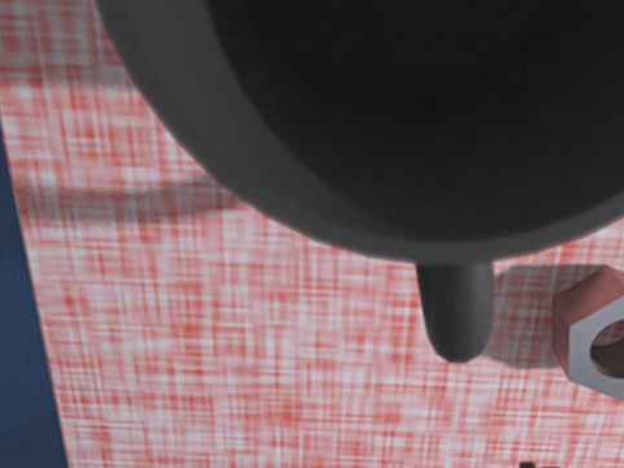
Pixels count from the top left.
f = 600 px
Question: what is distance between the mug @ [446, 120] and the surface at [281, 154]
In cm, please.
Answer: 5.6

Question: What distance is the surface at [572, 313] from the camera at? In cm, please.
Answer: 16.5

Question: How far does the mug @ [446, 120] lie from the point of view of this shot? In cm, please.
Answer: 12.6

